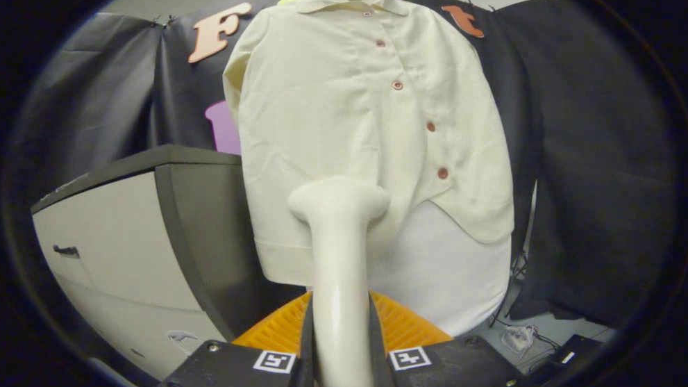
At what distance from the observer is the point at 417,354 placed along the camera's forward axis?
0.197ft

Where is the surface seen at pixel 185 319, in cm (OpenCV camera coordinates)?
(-15.0, 13.5, 14.1)

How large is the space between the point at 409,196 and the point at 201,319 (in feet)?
0.96

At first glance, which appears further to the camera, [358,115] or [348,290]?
[358,115]

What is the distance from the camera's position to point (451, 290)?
29.3 centimetres

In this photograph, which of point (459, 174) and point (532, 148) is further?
point (532, 148)

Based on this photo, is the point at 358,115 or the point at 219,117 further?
the point at 219,117

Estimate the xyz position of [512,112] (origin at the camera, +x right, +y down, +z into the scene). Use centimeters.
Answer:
(66.1, -37.0, 65.9)

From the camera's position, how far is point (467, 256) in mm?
299

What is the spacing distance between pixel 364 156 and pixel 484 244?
24.4 cm

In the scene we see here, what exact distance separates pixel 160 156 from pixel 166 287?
0.12 m

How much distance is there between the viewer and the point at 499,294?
290 mm

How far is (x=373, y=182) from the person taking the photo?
11.31 inches

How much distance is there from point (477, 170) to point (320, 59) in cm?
30.5

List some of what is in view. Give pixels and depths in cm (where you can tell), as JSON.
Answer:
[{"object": "cabinet", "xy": [124, 246]}, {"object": "garment steamer", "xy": [339, 267], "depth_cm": 12.8}, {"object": "cream button-up shirt", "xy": [353, 114], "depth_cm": 28.6}]

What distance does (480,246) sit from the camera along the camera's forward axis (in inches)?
11.86

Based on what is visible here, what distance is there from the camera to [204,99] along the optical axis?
23.67 inches

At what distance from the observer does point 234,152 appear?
0.67 metres
